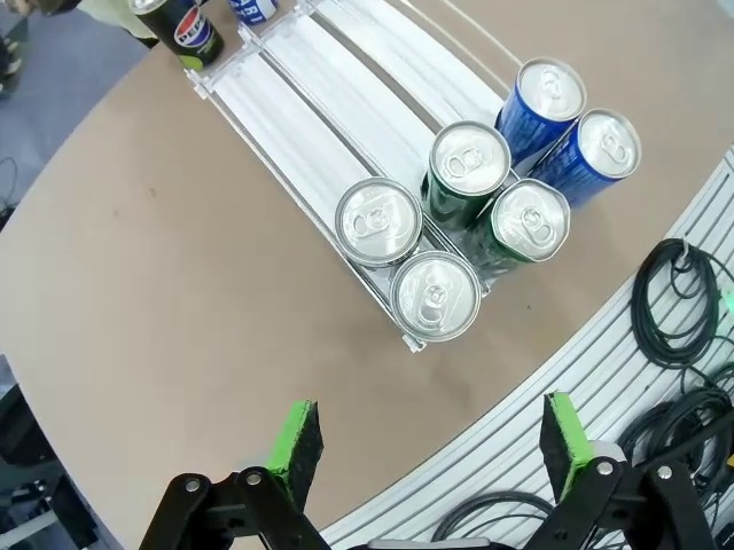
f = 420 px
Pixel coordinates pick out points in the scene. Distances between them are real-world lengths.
**Next, the distance between the spot at (473, 497) and the spot at (71, 45). Round it. Spell it out.**
ninety-five inches

**Of the spot at (521, 521) and the spot at (539, 157), which sits deeper in the scene?**
the spot at (521, 521)

**Calculate the distance from the spot at (539, 157) to the spot at (185, 149). Round it. Spell it out.**
fourteen inches

**The spot at (71, 45) is less than 36 inches from camera, true? Answer yes or no.**
no

**Camera-wise, the spot at (79, 41) or the spot at (185, 149), which is closer?**
the spot at (185, 149)

**What's the distance from my viewpoint to the spot at (482, 533)? Round it. Spell it out.**
twenty inches

**quick q: the spot at (473, 497) under 10 inches from the cam? Answer yes or no.**
no

**Let me check the distance from the spot at (482, 533) to the spot at (521, 521). Round it. Spell it out.**
two inches

